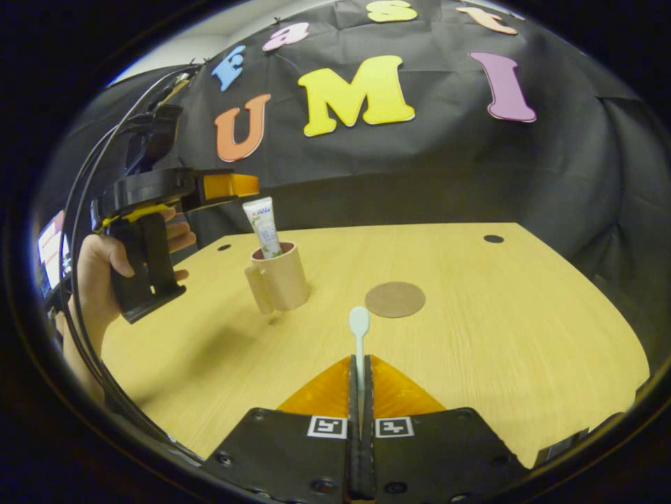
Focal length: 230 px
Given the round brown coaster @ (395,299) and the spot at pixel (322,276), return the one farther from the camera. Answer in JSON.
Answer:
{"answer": "spot at pixel (322,276)"}
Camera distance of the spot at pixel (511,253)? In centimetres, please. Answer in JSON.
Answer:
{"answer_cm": 38.3}
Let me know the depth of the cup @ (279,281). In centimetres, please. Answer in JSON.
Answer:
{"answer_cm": 33.0}
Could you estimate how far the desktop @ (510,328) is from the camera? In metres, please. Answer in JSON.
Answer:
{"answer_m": 0.210}
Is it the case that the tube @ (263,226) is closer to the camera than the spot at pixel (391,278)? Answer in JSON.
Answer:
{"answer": true}
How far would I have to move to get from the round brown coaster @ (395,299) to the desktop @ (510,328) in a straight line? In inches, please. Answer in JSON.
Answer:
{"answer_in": 7.3}
